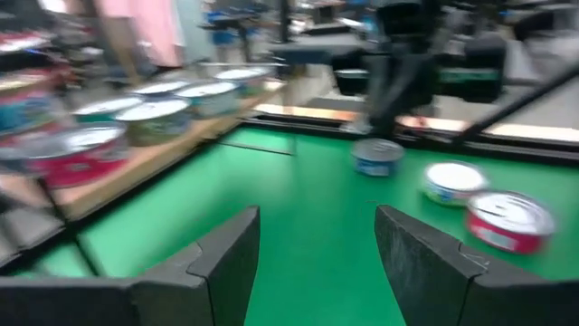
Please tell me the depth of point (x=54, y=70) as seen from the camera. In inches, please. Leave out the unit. 104.5
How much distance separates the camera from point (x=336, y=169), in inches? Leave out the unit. 21.2
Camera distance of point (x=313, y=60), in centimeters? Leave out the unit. 94.4
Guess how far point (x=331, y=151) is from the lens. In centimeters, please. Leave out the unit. 60.1
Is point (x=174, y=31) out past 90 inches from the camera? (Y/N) Y
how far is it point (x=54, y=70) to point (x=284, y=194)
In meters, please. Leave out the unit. 3.196
